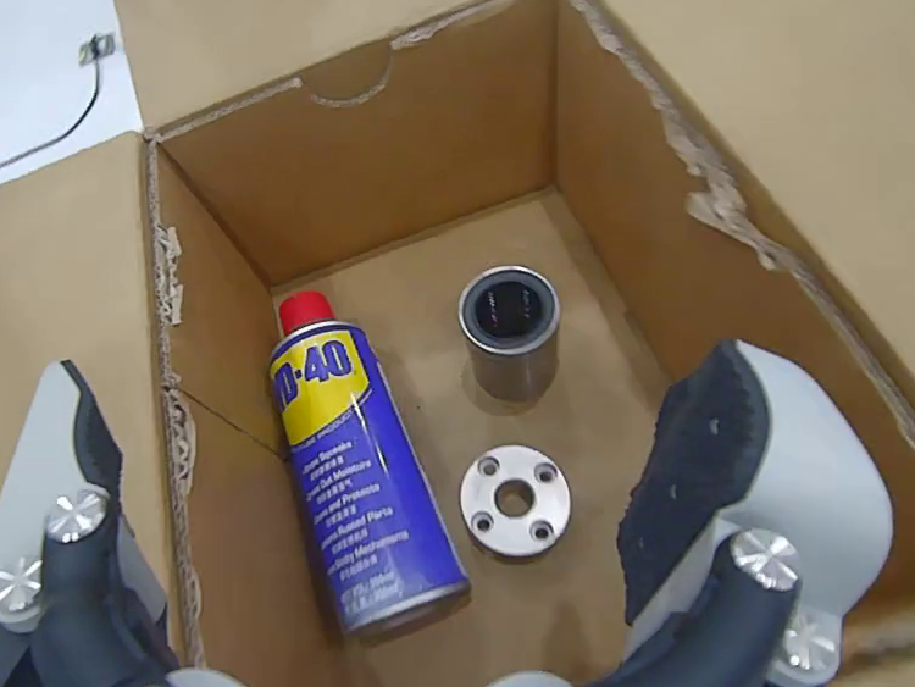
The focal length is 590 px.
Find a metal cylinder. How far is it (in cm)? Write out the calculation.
Position in the image: (509, 310)
Opposite edges: (509, 266), (509, 402)
Span in the image = 402 - 266 = 136 px
Physical span ~ 7.8 cm
Distance from the camera = focal length * physical span / span in the image = 590 * 7.8 / 136 = 33.8 cm
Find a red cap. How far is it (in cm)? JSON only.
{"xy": [308, 305], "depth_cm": 35.6}
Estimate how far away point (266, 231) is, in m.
0.376
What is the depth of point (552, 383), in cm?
34.4
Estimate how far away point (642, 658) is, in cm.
6.6
